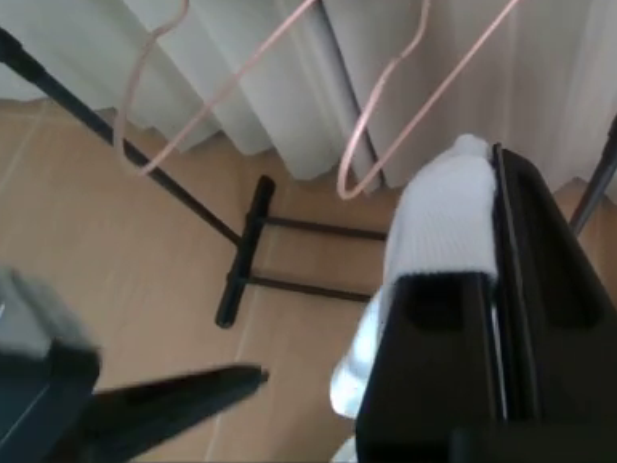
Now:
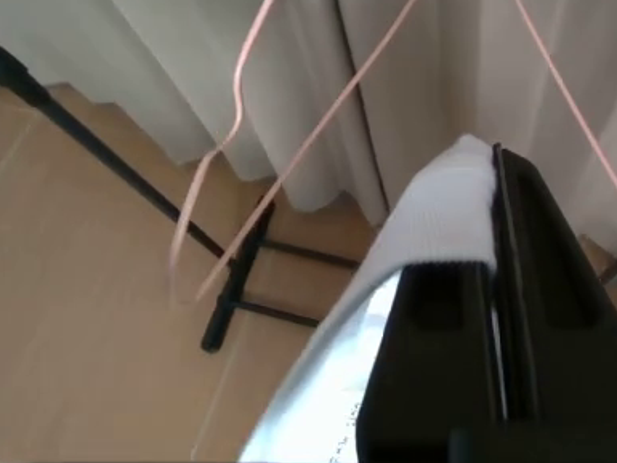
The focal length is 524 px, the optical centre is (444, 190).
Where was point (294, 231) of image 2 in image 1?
[295, 205]
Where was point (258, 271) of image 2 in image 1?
[264, 247]
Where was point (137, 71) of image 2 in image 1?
[127, 59]
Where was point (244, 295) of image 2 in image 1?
[252, 271]
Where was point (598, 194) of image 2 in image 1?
[582, 136]
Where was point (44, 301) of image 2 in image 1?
[61, 294]
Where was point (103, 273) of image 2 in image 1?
[115, 262]
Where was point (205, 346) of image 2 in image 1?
[219, 322]
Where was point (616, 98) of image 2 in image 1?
[582, 28]
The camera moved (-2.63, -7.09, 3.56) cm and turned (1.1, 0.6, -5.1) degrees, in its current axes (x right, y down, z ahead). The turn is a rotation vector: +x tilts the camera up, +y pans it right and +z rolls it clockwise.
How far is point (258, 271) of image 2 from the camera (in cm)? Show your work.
Same point in image 1: (264, 247)
Lens distortion: small
With the camera's turn undone = (264, 247) rotated by (-1.1, -0.6, 5.1) degrees = (253, 241)
Parallax in y = 241 - 271 = -30 px
Pixels from centre = 241 - 190 = 51 px
Depth = (focal length * move down - pixels from centre * move ahead) / parallax = (524 * (-7.09) - 51 * 3.56) / (-30) = (-3715.16 - 181.56) / (-30) = -3896.72 / (-30) = 129.9 cm
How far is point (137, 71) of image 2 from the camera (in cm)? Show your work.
Same point in image 1: (127, 59)
Lens distortion: small
With the camera's turn undone = (127, 59) rotated by (-1.1, -0.6, 5.1) degrees = (134, 41)
Parallax in y = 41 - 71 = -30 px
Pixels from centre = 41 - 190 = -149 px
Depth = (focal length * move down - pixels from centre * move ahead) / parallax = (524 * (-7.09) - (-149) * 3.56) / (-30) = (-3715.16 - (-530.44)) / (-30) = -3184.72 / (-30) = 106.2 cm
